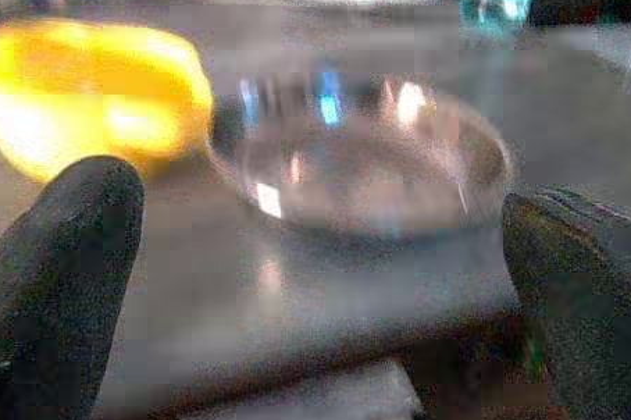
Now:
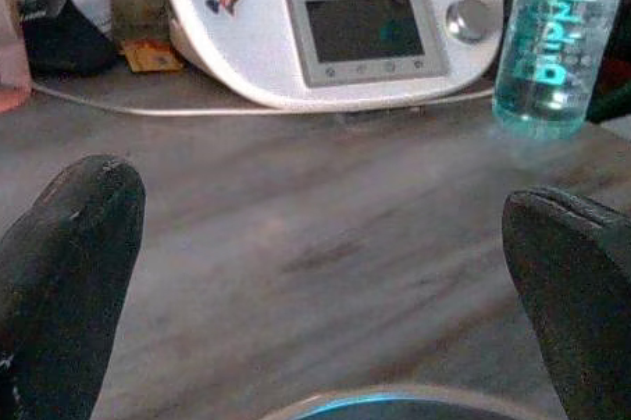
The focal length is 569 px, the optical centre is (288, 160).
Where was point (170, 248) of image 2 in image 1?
[232, 54]
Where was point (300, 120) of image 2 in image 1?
[321, 9]
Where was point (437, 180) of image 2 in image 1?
[408, 43]
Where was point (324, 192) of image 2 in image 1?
[331, 42]
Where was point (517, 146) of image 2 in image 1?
[471, 33]
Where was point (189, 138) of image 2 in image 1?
[243, 11]
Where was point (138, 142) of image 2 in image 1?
[208, 11]
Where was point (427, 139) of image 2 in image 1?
[408, 25]
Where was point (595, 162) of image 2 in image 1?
[524, 45]
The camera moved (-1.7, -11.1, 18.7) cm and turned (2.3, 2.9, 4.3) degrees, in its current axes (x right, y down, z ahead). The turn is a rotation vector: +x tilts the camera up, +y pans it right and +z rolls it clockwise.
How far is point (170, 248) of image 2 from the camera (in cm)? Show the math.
Same point in image 1: (232, 54)
Lens distortion: small
Without the rotation = (232, 54) rotated by (-2.3, -2.9, -4.3) degrees = (196, 82)
Disparity in y = 82 - 248 = -166 px
Pixels from centre = 82 - 160 = -78 px
Depth = (focal length * move down - pixels from centre * move ahead) / disparity = (569 * (-11.1) - (-78) * 18.7) / (-166) = (-6315.9 - (-1458.6)) / (-166) = -4857.3 / (-166) = 29.3 cm
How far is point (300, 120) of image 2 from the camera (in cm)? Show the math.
Same point in image 1: (321, 9)
Lens distortion: small
Without the rotation = (321, 9) rotated by (-2.3, -2.9, -4.3) degrees = (282, 32)
Disparity in y = 32 - 120 = -88 px
Pixels from centre = 32 - 160 = -128 px
Depth = (focal length * move down - pixels from centre * move ahead) / disparity = (569 * (-11.1) - (-128) * 18.7) / (-88) = (-6315.9 - (-2393.6)) / (-88) = -3922.3 / (-88) = 44.6 cm
